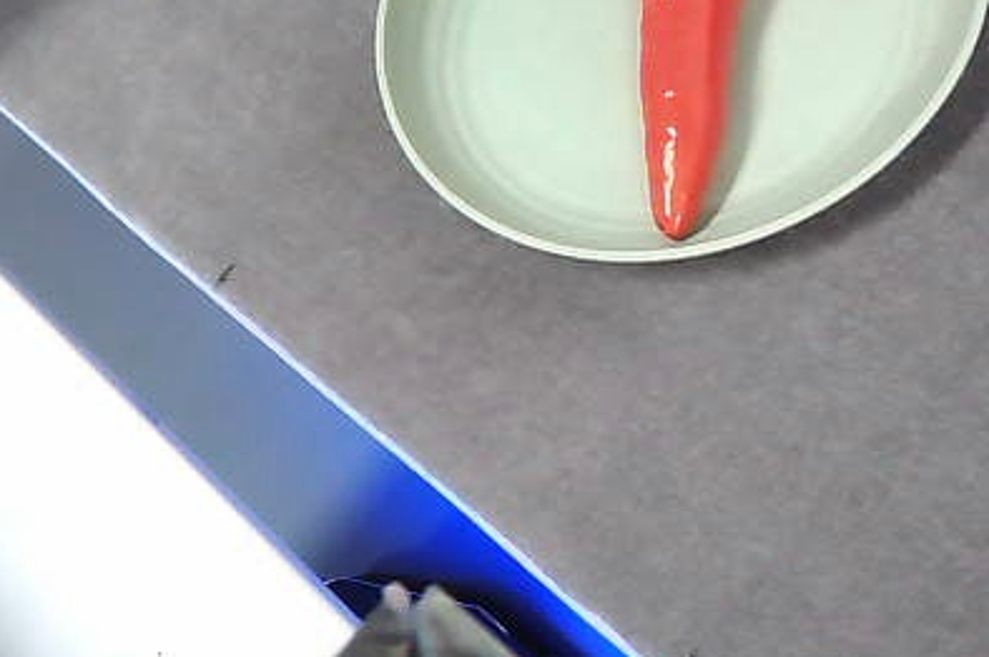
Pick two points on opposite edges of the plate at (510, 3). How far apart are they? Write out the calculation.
Real size ≈ 19.8 cm
Opposite edges: (377, 35), (977, 35)
Size in pixels = 977 − 377 = 600 px
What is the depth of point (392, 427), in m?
0.39
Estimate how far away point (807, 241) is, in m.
0.36
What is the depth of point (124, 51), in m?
0.48
